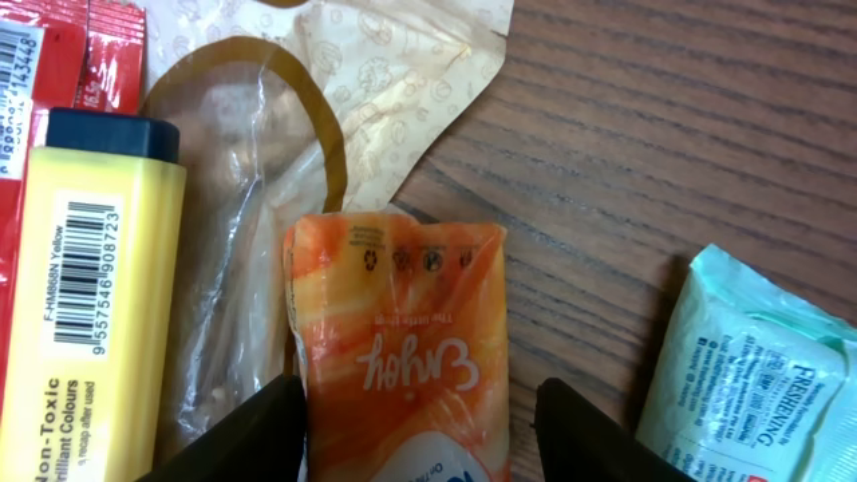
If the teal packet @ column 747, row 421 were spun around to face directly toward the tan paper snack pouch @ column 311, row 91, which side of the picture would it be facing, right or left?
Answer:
Left.
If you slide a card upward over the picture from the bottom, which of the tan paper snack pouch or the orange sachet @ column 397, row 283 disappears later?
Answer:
The tan paper snack pouch.
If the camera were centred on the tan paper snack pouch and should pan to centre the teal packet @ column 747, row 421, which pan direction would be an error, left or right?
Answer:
Left.
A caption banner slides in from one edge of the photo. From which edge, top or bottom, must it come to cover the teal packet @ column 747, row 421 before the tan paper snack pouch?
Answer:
Bottom.
